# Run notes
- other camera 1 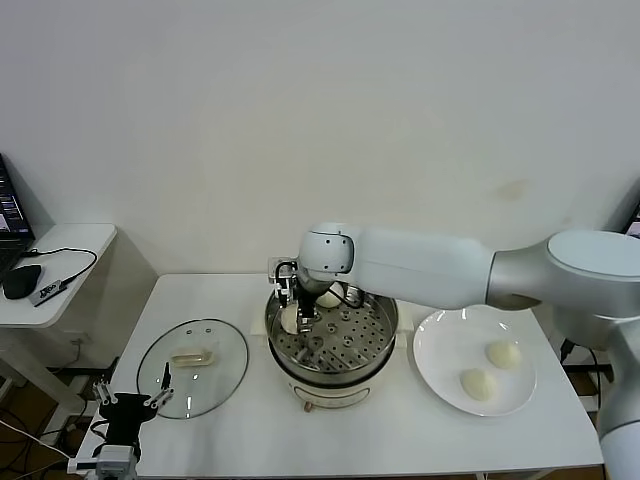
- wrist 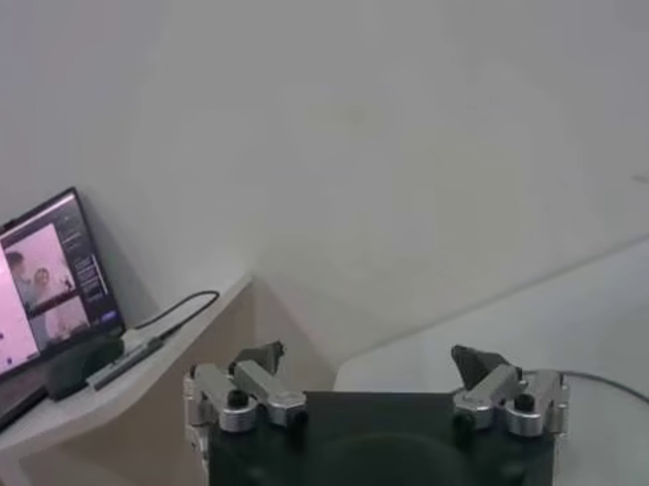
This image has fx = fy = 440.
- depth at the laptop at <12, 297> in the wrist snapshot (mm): 754
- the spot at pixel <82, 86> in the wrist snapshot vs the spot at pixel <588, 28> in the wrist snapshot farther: spot at pixel <82, 86> in the wrist snapshot
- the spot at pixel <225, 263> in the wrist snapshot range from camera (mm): 716
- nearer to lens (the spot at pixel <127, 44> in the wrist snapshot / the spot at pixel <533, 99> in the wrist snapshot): spot at pixel <533, 99> in the wrist snapshot
